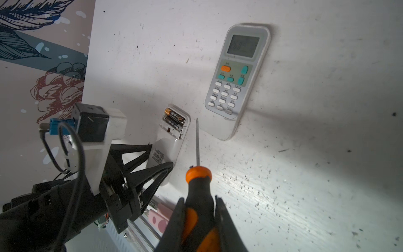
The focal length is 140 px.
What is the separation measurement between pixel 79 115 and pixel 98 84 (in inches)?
14.09

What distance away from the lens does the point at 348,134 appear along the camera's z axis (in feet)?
0.433

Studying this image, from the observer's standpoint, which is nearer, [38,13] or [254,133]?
[254,133]

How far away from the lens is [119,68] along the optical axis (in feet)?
1.168

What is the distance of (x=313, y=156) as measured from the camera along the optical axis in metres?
0.146

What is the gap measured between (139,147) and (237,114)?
0.579 feet

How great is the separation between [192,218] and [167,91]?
22.3 cm

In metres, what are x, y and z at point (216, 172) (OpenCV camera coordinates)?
(0.022, 0.065, 0.205)

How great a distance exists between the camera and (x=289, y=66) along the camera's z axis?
0.520 feet

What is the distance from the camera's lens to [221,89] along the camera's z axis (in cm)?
18.6

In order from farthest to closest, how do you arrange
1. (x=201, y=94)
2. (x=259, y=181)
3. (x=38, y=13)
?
(x=38, y=13)
(x=201, y=94)
(x=259, y=181)

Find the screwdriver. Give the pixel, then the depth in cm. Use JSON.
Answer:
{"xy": [198, 174], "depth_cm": 9.8}

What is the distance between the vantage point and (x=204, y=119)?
20.0 cm

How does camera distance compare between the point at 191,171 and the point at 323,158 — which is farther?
the point at 323,158

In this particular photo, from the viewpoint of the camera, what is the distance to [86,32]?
49.5 cm

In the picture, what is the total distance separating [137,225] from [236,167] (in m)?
0.260

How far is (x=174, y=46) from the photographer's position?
0.255 meters

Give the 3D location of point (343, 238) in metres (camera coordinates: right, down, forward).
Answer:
(0.134, 0.101, 0.132)
